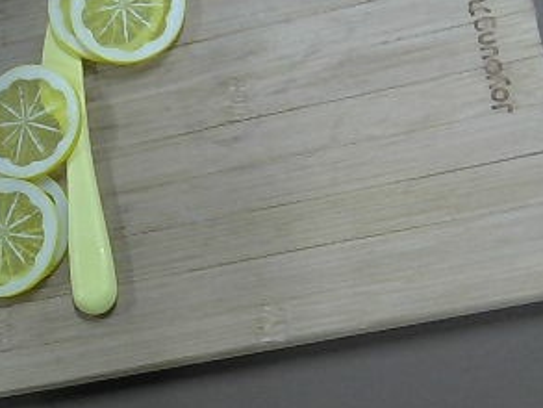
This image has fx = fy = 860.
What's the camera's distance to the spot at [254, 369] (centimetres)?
Roughly 40 cm

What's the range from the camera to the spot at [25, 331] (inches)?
Roughly 16 in

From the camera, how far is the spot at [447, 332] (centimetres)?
Roughly 40 cm

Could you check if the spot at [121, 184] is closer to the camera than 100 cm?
Yes

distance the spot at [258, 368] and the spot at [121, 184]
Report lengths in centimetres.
Roughly 11 cm

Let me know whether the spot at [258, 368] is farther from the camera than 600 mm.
No

